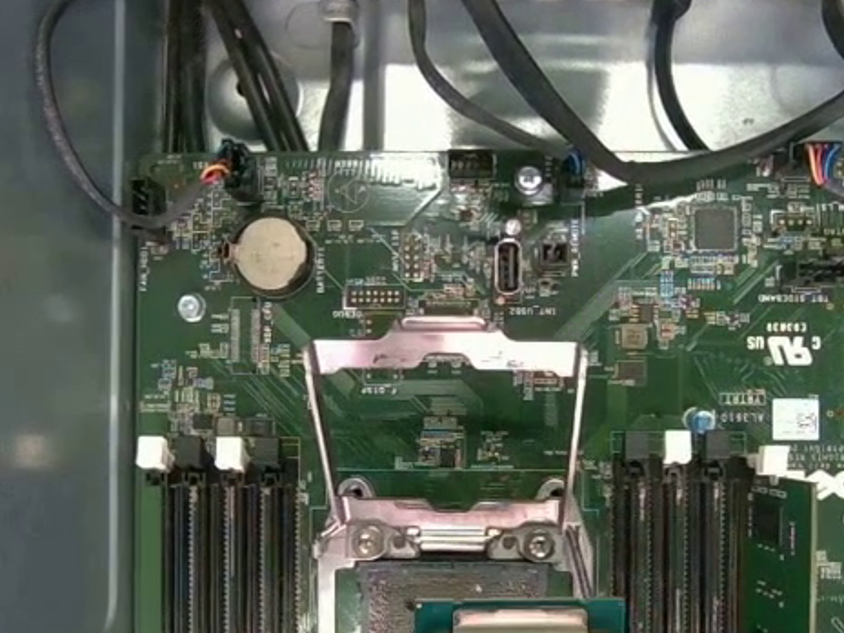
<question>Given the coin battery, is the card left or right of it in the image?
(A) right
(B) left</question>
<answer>(A) right</answer>
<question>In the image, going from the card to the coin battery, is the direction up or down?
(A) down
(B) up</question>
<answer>(B) up</answer>
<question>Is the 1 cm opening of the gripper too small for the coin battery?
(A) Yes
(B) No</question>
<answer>(A) Yes</answer>
